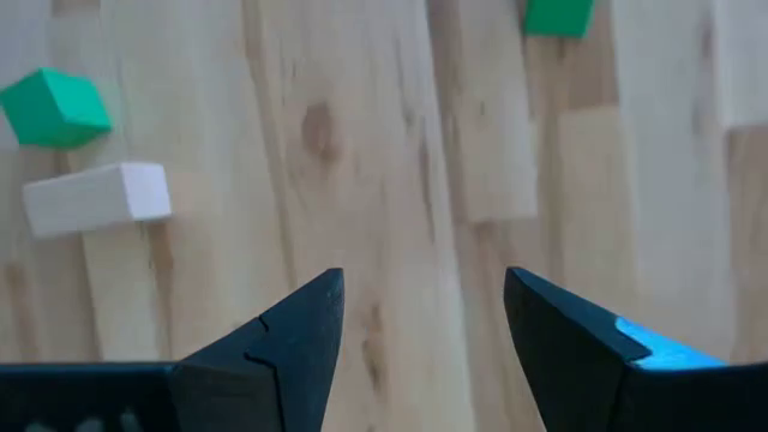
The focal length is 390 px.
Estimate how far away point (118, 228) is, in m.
0.229
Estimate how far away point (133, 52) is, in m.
0.220
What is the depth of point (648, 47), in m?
0.187
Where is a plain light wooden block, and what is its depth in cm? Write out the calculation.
Location: (102, 197)
Edge pixels: (91, 169), (101, 227)
Size in pixels = sqrt((101 - 91)**2 + (227 - 169)**2) = 59 px
Actual size ~ 3.0 cm
Distance from the camera = focal length * actual size / size in pixels = 390 * 3.0 / 59 = 19.8 cm
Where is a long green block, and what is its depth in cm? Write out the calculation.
Location: (52, 103)
Edge pixels: (35, 71), (73, 147)
Size in pixels = sqrt((73 - 35)**2 + (147 - 71)**2) = 85 px
Actual size ~ 4.3 cm
Distance from the camera = focal length * actual size / size in pixels = 390 * 4.3 / 85 = 19.7 cm
